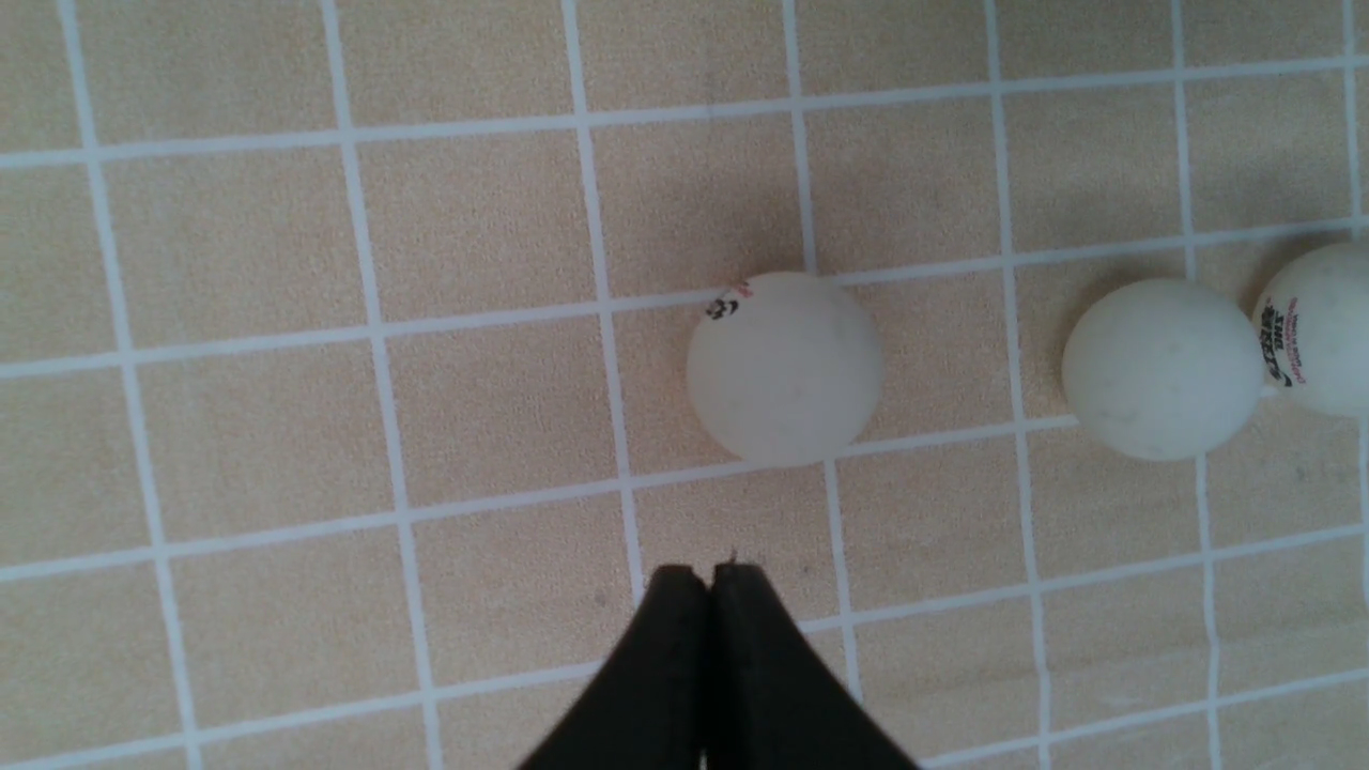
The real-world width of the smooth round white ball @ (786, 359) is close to 3.8 cm.
